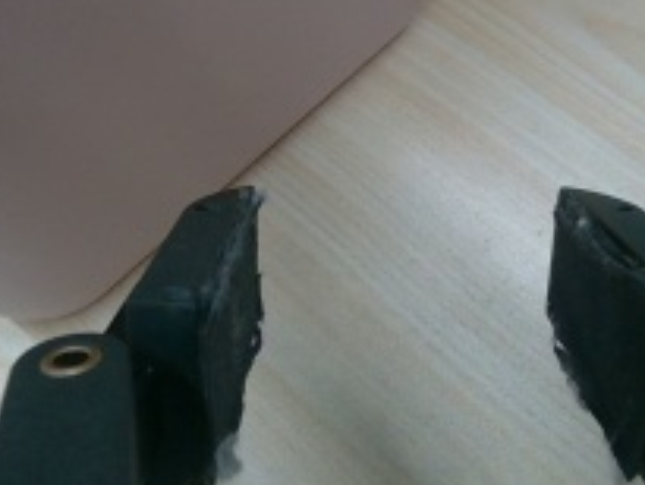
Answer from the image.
- 3D distance between the point at (140, 17) and the pink box seen at (39, 26) (cm): 1.8
- range to the point at (360, 480) (cm): 14.4
- the pink box seen at (39, 26) distance to camera (cm): 9.5
- closest to lens, the point at (99, 29) or the point at (127, 237): point at (99, 29)
- the point at (140, 17) camera distance (cm): 10.9
